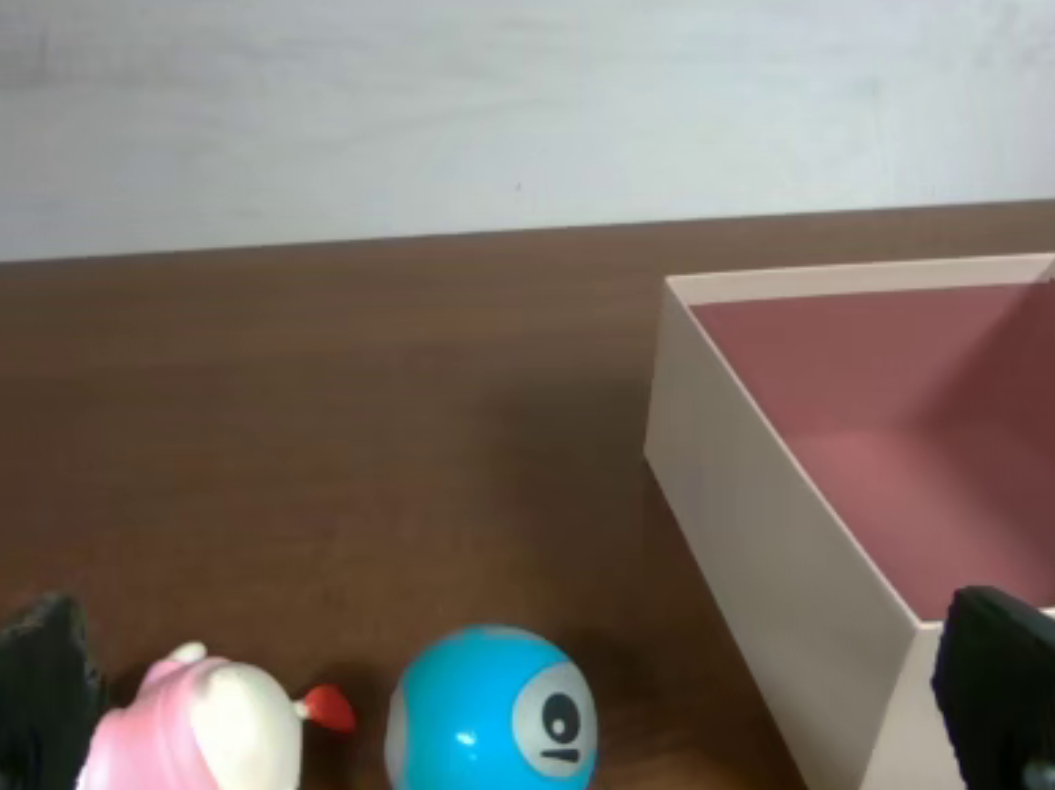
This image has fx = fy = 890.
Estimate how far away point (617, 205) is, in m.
0.655
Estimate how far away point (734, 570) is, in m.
0.313
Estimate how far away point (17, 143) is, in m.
0.546
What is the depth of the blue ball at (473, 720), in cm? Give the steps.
Real span ~ 5.6 cm
Edge pixels: (388, 720), (595, 720)
Span in the image = 595 - 388 = 207 px
Distance from the camera = focal length * real span / span in the image = 890 * 5.6 / 207 = 24.1 cm
